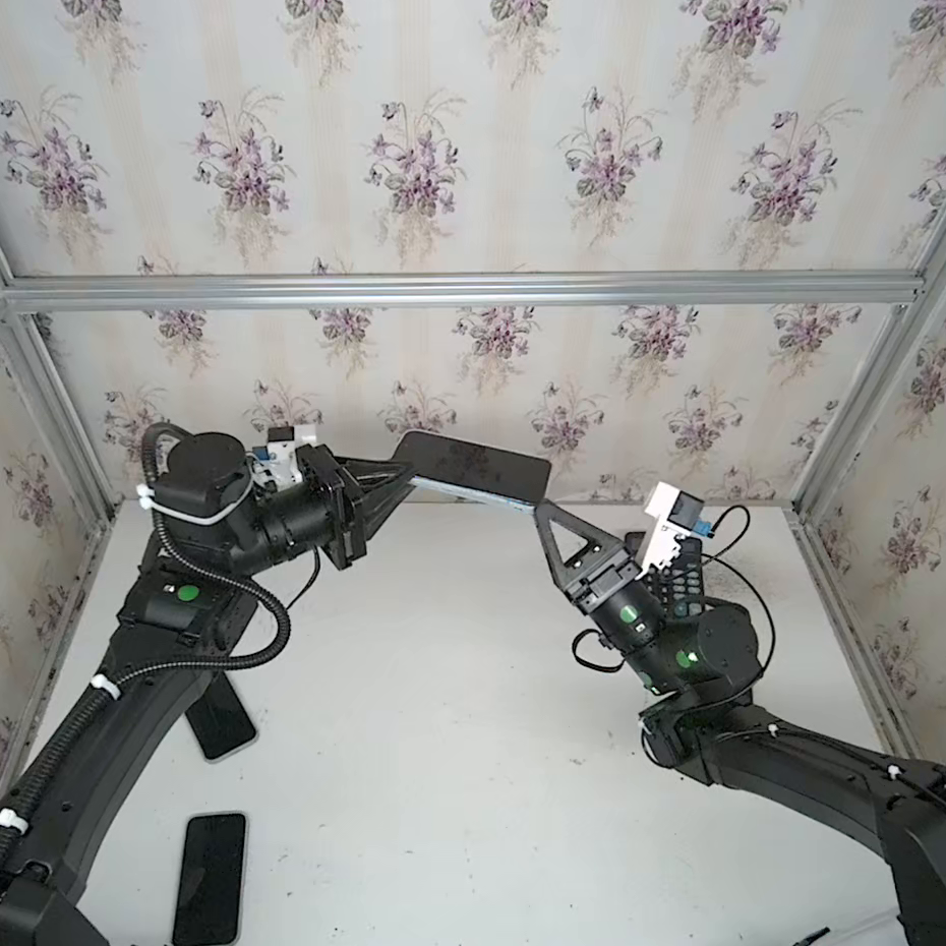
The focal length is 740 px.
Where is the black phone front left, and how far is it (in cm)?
(209, 894), 82.0 cm
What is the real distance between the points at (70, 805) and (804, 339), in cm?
109.8
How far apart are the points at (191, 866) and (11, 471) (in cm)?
59.1
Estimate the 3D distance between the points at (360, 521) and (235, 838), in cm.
45.5
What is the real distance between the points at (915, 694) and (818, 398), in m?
0.464
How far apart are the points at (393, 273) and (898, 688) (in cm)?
92.9
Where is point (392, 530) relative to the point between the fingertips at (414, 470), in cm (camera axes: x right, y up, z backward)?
-2.0, -5.6, 1.4
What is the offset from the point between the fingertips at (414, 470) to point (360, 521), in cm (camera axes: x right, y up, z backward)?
-4.5, -5.0, 4.9
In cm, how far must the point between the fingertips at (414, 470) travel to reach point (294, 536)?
13.7
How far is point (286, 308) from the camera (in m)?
1.064
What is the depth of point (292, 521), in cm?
61.0
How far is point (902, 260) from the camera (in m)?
0.984
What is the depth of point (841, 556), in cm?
121.8
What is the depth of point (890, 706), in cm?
106.0
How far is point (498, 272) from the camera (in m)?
1.014
